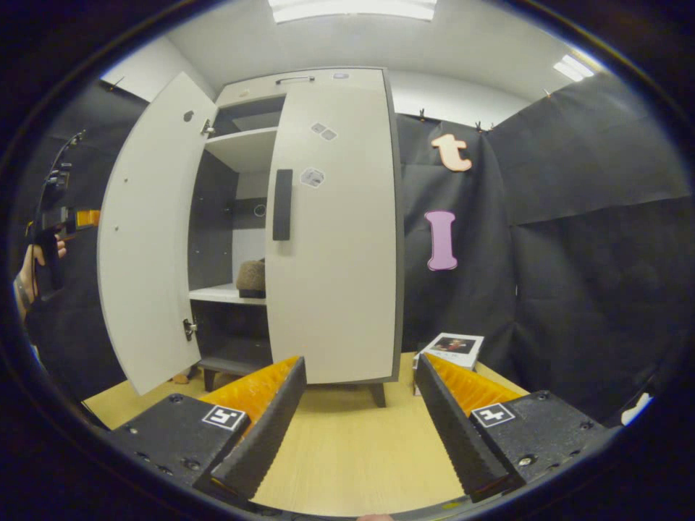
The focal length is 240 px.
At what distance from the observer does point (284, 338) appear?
42.7 cm

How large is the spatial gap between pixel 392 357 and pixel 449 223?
780 mm

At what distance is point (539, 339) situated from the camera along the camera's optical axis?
2.530ft

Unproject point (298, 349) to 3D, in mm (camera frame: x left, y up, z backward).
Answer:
(100, -202, -429)

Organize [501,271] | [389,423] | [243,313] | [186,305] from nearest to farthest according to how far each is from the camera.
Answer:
[389,423] → [186,305] → [243,313] → [501,271]

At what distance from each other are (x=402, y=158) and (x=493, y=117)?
0.875 metres

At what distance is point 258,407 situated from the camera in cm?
8.2

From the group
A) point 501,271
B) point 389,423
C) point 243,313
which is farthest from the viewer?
point 501,271

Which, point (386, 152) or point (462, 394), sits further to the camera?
point (386, 152)

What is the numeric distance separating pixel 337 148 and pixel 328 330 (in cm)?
42.7

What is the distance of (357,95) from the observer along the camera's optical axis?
17.76 inches

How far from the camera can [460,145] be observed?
99.5 centimetres

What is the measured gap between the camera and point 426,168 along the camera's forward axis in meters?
0.998

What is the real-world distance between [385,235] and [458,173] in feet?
2.758

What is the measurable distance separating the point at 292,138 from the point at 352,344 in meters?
0.514

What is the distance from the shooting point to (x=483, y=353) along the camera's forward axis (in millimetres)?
974

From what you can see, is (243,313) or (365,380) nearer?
(365,380)

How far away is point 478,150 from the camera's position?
0.990 m

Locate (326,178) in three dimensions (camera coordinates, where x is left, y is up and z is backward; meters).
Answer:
(0.042, 0.187, -0.438)

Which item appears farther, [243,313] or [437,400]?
[243,313]

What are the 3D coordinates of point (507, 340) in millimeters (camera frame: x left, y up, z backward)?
(-845, -477, -943)

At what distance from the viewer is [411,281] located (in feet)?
3.263

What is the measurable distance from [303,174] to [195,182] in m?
0.316
